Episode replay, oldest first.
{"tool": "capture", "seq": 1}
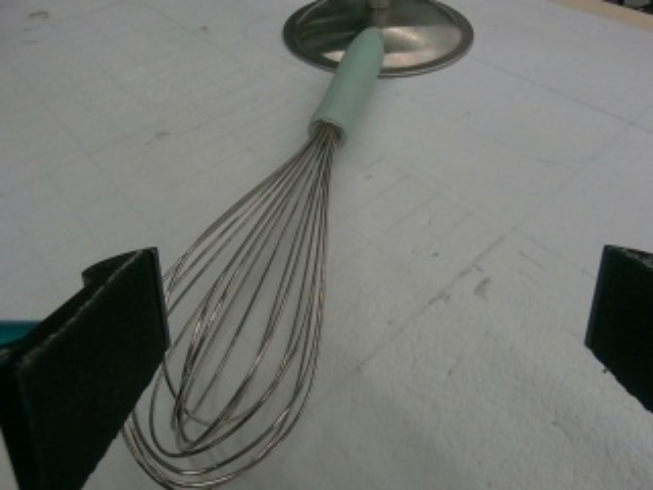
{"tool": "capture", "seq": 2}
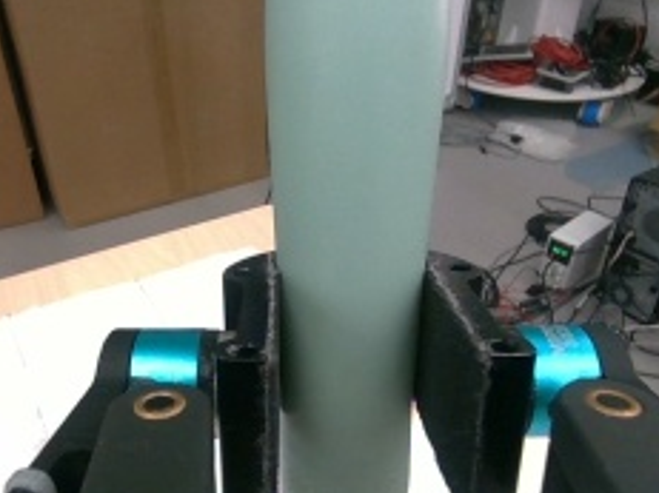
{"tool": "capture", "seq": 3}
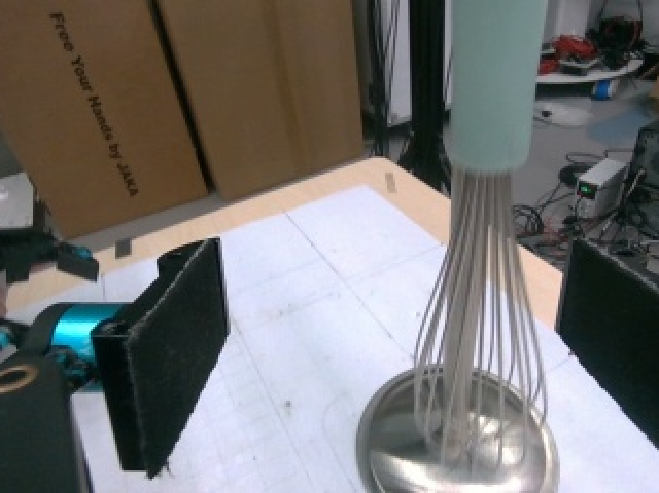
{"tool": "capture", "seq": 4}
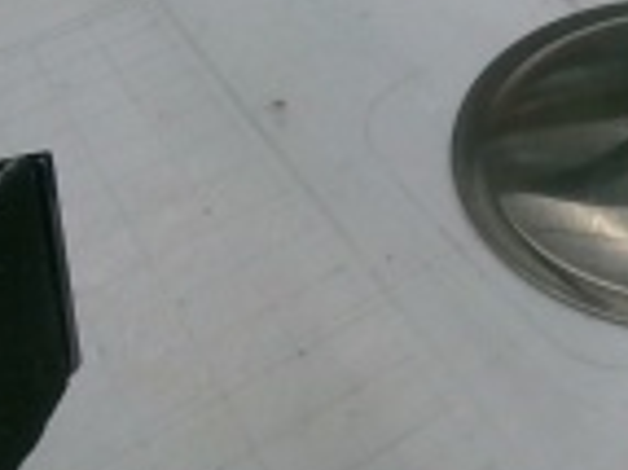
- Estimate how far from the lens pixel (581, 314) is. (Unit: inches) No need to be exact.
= 10
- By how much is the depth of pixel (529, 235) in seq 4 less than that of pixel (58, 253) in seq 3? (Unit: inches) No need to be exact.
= 6
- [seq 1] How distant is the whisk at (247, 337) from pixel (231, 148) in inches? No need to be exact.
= 5
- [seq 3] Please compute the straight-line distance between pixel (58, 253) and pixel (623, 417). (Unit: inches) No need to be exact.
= 20
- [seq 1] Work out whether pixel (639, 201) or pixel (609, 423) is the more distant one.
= pixel (639, 201)
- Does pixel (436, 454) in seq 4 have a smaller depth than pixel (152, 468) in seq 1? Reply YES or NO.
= NO
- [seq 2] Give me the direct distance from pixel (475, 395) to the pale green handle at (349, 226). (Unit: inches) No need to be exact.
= 1
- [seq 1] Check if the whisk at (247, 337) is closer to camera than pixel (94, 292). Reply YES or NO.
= NO
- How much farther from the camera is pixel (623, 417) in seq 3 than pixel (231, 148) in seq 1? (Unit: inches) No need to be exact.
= 3
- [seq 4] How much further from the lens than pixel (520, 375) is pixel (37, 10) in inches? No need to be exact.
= 6
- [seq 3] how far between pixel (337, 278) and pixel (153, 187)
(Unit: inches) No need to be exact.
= 65
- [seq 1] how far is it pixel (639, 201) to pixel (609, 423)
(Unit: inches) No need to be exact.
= 5
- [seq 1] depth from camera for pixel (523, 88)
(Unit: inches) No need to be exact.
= 11
